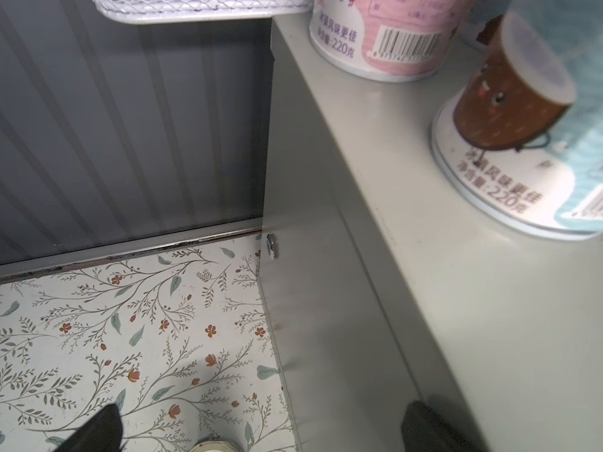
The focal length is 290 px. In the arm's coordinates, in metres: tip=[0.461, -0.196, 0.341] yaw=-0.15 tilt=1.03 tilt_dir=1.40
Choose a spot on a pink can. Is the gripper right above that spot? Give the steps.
Pink can: pixel (385, 39)
Where the gripper would land: (251, 441)
Error right in the picture ≈ 0.055 m
Error up in the picture ≈ 0.135 m
Picture right, in the arm's axes = (cos(yaw), sin(yaw)) = (cos(-0.15), sin(-0.15)) = (0.989, -0.149)
Picture up, in the arm's axes = (-sin(yaw), cos(yaw)) = (0.149, 0.989)
Move = error right × picture right + error up × picture up = 0.055 × (0.989, -0.149) + 0.135 × (0.149, 0.989) = (0.075, 0.125) m
Target = tip + move = (0.461, -0.196) + (0.075, 0.125) = (0.536, -0.071) m
Length of the move = √(0.075² + 0.125²) = 0.146 m
Lined up (within 0.02 m)? 0.146 ≥ 0.02, so no
